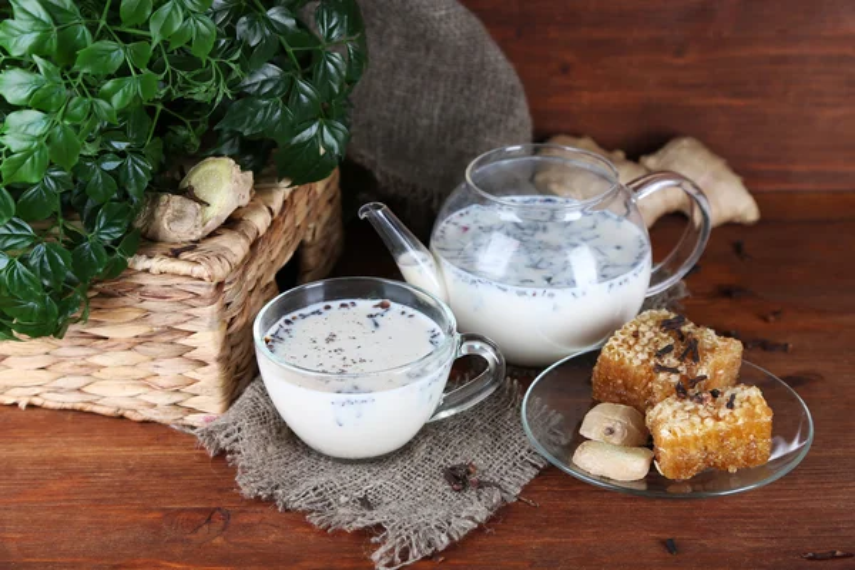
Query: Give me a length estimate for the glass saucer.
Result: 14.4 cm end to end.
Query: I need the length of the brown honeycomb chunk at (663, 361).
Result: I'd put the brown honeycomb chunk at (663, 361) at 7.5 cm.
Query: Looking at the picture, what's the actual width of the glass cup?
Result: Close to 8.6 cm.
